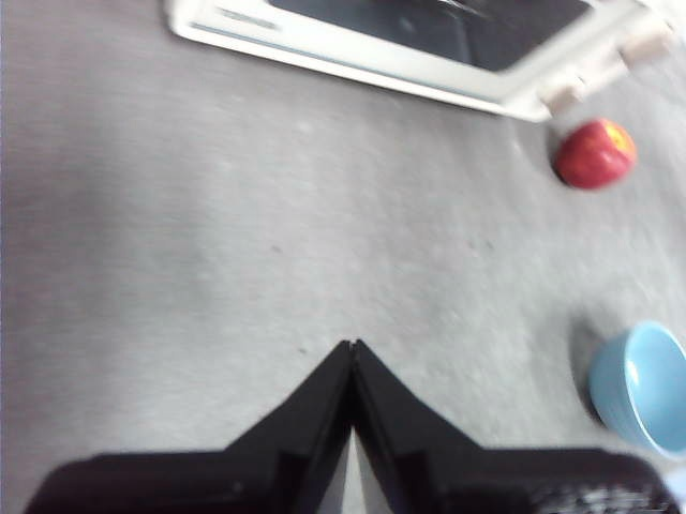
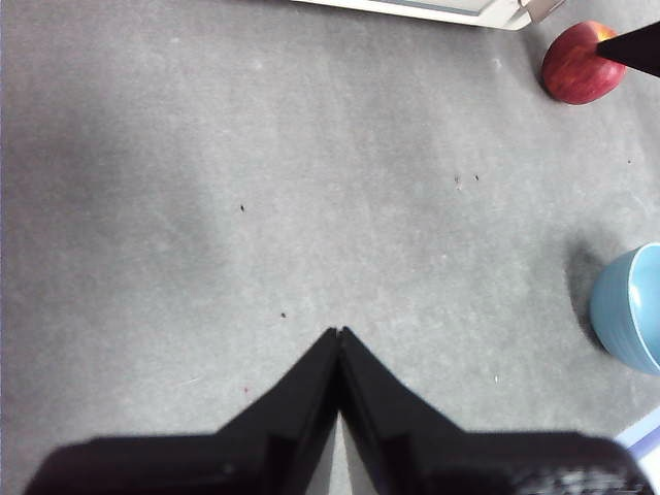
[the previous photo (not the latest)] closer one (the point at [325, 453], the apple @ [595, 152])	the point at [325, 453]
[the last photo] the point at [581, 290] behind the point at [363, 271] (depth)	111 mm
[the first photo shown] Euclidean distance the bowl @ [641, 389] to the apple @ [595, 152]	244 mm
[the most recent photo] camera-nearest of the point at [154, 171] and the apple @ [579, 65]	the point at [154, 171]
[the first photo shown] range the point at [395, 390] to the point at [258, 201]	263 mm
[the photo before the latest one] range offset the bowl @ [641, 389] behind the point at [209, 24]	175 mm
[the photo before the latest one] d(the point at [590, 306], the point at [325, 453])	499 mm
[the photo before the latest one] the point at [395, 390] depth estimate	100 mm
